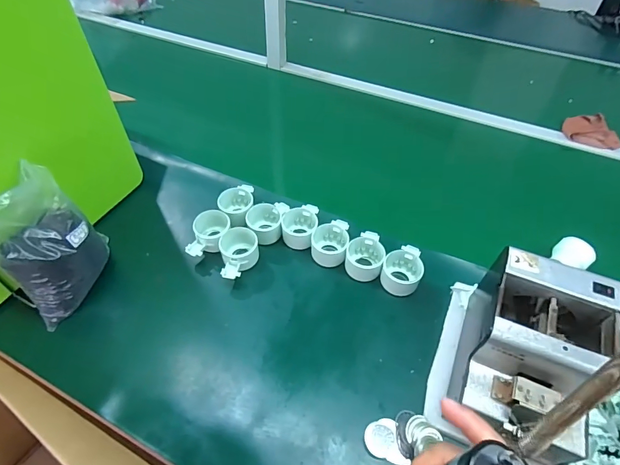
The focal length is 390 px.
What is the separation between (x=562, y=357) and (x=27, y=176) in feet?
2.138

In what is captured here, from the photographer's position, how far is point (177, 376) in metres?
0.518

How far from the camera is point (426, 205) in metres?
1.139

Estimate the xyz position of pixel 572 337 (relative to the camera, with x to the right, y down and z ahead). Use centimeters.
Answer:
(32.0, 12.8, 47.6)

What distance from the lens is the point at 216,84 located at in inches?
38.51

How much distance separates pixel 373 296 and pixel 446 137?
2.117ft

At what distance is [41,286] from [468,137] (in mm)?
985

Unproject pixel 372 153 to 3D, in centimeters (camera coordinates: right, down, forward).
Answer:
(18.6, -23.5, 115.0)

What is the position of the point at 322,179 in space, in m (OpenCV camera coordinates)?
(0.039, -0.166, 1.208)

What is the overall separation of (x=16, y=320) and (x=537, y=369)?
691 mm

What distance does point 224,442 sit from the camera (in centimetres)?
46.4

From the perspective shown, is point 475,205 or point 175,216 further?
point 475,205

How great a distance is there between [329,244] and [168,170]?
0.355 meters

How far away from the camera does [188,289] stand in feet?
1.941

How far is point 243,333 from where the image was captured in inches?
21.76

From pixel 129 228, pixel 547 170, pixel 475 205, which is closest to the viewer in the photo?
pixel 129 228

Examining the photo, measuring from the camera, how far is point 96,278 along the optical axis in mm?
587

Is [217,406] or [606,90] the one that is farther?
[606,90]

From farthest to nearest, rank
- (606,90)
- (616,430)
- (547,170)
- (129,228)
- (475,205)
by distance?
(606,90), (475,205), (547,170), (129,228), (616,430)

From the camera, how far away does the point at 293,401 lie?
500 millimetres

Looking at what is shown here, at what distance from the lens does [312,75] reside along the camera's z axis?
1.068 m

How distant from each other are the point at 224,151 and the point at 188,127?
0.107 metres
